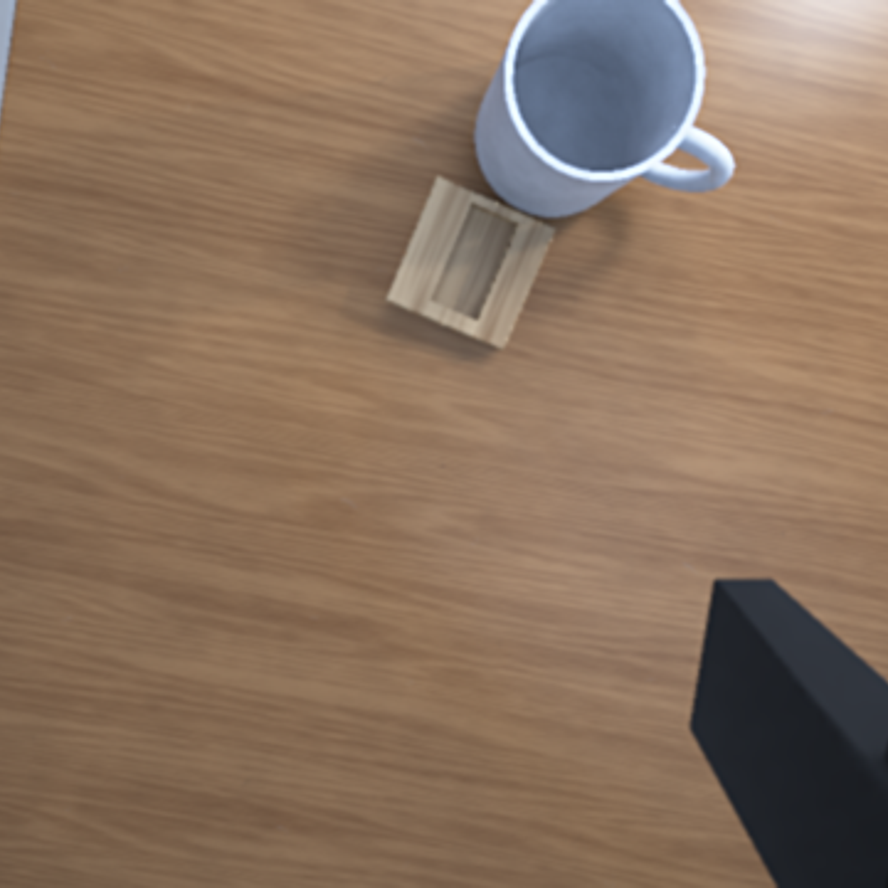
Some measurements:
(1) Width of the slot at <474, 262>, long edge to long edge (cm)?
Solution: 3
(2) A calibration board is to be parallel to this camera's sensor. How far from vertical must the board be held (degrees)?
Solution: 81
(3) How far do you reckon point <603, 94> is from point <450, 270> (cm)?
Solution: 12
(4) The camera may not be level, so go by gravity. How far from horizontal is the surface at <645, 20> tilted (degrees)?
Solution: 90
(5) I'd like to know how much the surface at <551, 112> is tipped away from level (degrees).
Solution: 0
